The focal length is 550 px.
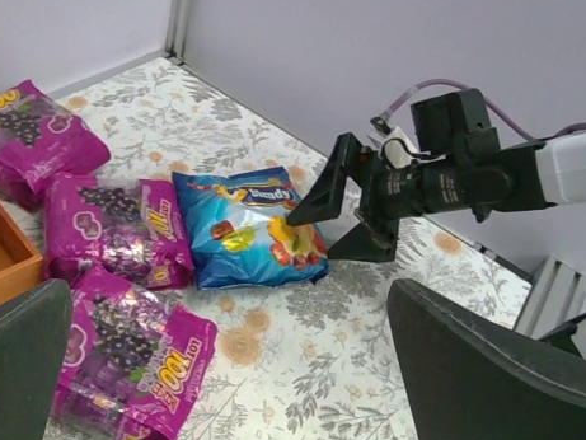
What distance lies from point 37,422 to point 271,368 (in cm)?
47.3

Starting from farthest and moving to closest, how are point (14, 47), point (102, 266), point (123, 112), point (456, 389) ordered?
point (123, 112) > point (14, 47) > point (102, 266) > point (456, 389)

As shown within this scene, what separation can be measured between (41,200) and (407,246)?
1.581ft

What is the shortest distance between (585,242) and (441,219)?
0.19 meters

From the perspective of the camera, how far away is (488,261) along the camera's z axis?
2.617 feet

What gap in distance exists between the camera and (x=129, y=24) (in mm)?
892

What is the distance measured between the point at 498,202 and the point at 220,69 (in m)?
0.64

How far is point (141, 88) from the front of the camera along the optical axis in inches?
34.50

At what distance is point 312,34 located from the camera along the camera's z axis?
2.849 feet

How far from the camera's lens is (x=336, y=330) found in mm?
636

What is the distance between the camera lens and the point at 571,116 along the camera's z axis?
0.73m

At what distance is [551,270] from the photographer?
82.1 centimetres

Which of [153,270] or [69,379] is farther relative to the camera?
[153,270]

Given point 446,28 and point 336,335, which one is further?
point 446,28

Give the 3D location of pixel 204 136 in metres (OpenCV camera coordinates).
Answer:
(-0.137, -0.127, 0.827)

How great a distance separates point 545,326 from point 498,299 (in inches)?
2.52

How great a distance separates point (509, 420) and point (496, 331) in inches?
0.81

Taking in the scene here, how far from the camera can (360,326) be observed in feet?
2.13

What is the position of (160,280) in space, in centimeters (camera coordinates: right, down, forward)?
(-14.5, 6.6, 58.7)

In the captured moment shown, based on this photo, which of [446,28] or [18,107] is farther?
[446,28]

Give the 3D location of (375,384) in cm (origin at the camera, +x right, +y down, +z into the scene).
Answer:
(8.7, 17.7, 59.9)

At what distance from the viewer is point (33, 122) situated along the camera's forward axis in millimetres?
639

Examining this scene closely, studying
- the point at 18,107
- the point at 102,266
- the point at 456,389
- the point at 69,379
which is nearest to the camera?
the point at 456,389
